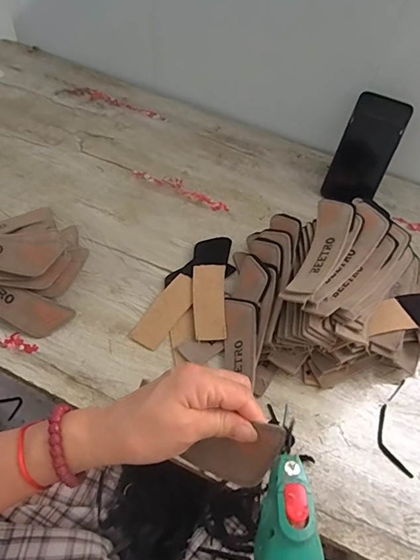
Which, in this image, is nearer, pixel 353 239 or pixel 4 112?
pixel 353 239

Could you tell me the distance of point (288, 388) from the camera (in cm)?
50.1

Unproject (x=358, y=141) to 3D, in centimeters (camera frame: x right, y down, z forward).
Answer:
(23.7, -22.1, 68.1)

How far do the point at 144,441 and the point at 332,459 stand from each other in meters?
0.26

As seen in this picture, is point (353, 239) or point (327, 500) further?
point (353, 239)

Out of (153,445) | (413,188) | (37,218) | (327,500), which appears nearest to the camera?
(153,445)

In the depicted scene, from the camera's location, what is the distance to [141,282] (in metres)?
0.57

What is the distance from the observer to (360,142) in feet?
2.23

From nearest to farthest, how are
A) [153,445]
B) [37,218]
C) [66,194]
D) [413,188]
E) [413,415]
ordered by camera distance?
[153,445], [413,415], [37,218], [66,194], [413,188]

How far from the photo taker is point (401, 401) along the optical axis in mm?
506

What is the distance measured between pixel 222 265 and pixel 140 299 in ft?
0.41

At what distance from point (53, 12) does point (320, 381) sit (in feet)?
3.33

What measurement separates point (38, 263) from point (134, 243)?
149 millimetres

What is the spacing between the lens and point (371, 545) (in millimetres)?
411

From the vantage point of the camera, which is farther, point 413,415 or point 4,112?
point 4,112

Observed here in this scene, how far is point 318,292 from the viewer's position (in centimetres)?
47.1

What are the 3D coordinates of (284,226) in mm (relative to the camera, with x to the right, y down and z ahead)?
(100, -72, 571)

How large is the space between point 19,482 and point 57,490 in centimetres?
18.2

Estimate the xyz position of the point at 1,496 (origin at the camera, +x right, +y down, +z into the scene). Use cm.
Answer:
(-14.2, 14.8, 29.0)

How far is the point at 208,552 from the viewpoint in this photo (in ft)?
1.38

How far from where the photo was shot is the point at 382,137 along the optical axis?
0.67 meters

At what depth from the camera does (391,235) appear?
523mm

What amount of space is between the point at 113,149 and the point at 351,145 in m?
0.40
